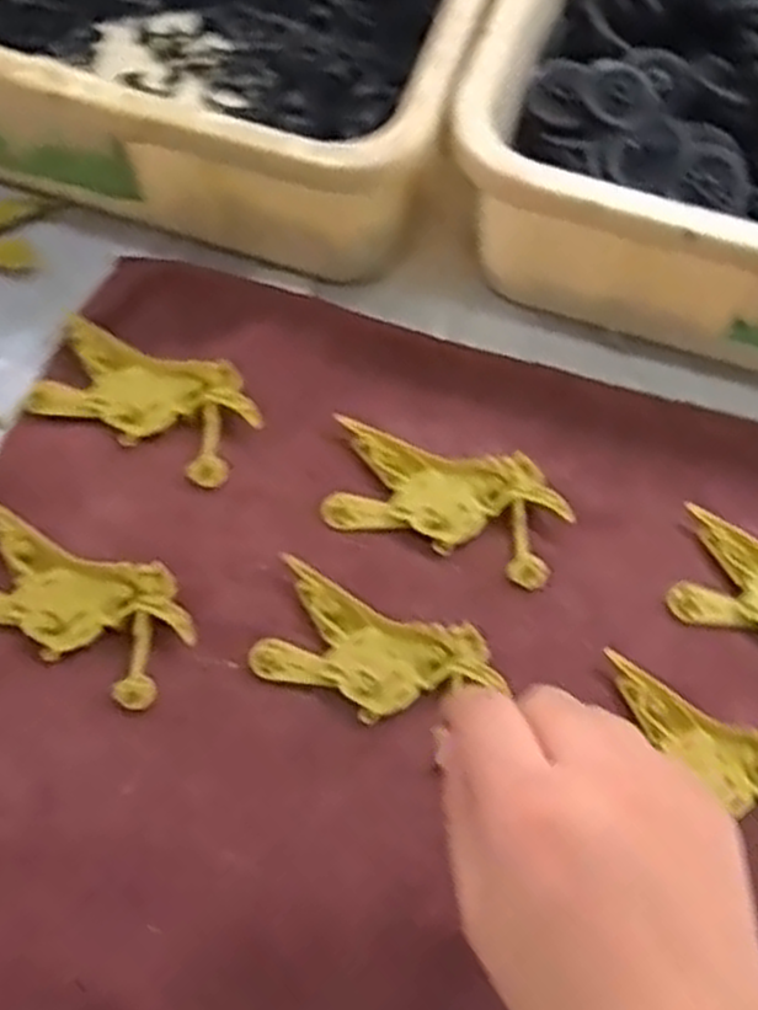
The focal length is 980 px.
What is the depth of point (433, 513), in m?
0.421
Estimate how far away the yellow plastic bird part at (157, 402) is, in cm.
43.9
